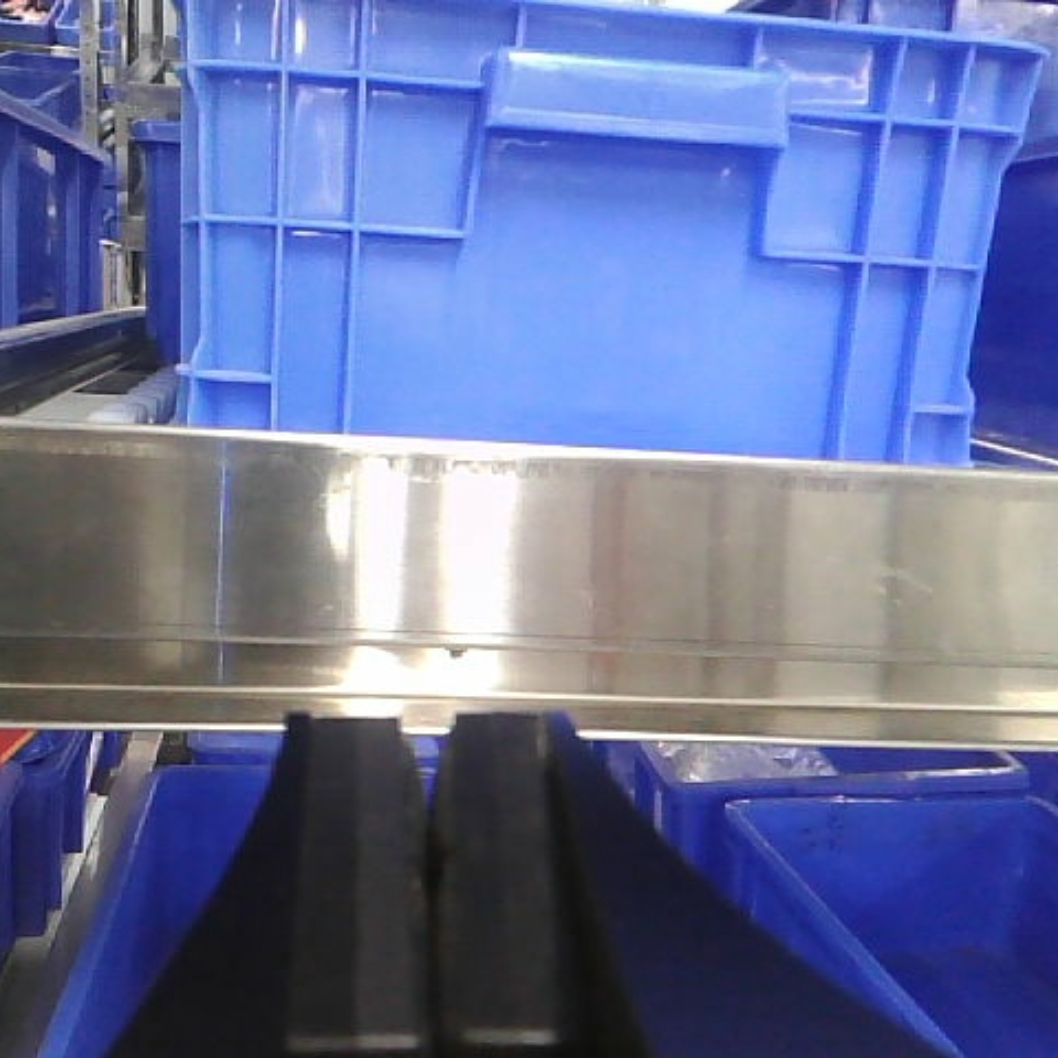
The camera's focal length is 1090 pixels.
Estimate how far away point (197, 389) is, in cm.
39.0
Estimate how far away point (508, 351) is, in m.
0.401
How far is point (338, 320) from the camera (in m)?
0.391
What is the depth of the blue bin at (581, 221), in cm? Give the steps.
Physical size: about 30.0 cm
Edges: (180, 201), (988, 243)
Size in the image = sqrt((988 - 180)^2 + (243 - 201)^2) = 809 px
Distance = focal length * physical size / size in the image = 1090 * 30.0 / 809 = 40.4 cm
